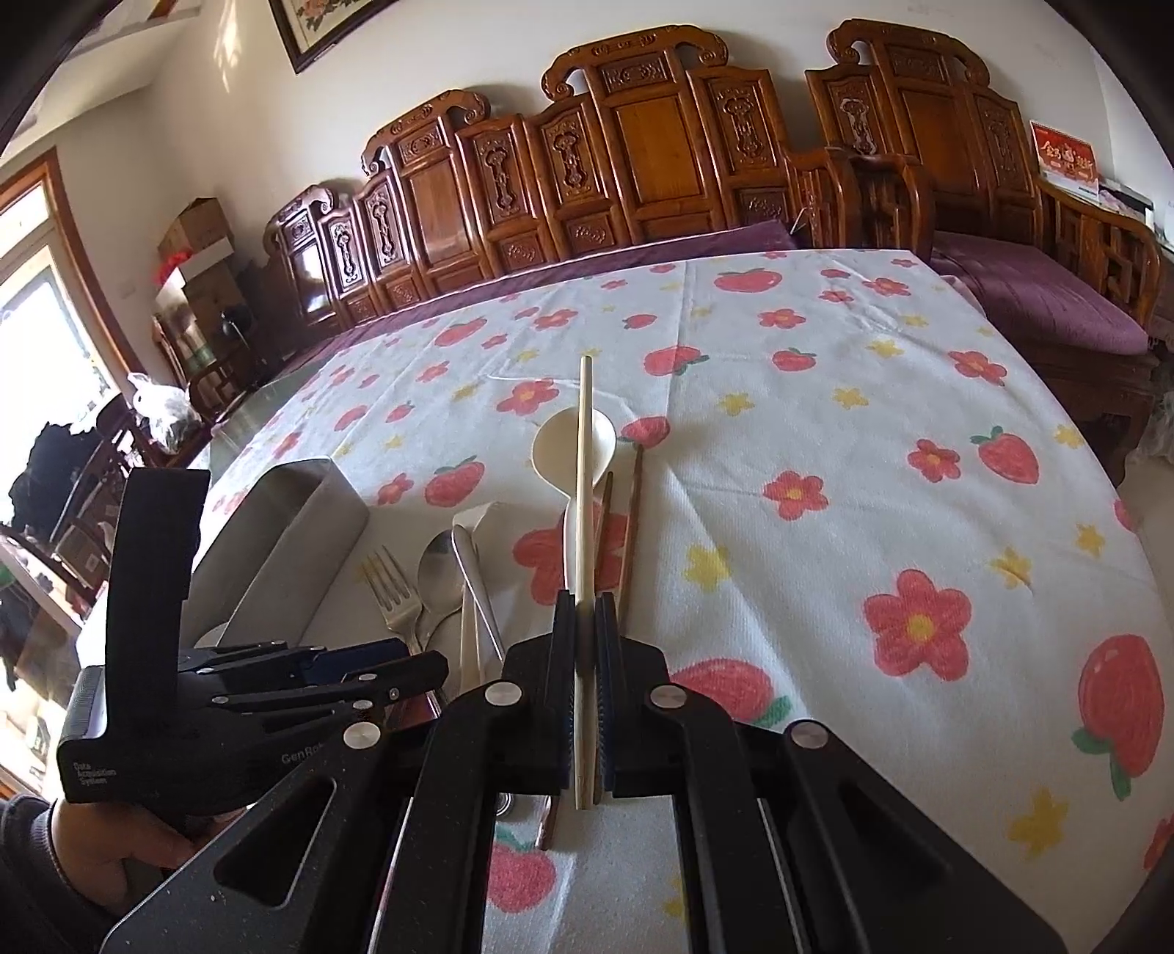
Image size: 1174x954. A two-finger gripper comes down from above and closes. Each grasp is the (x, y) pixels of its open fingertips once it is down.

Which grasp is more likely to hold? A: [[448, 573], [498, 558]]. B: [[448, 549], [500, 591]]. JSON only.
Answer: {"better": "A", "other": "slips"}

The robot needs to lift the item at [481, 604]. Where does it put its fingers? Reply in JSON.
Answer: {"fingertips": [[440, 585], [507, 557]]}

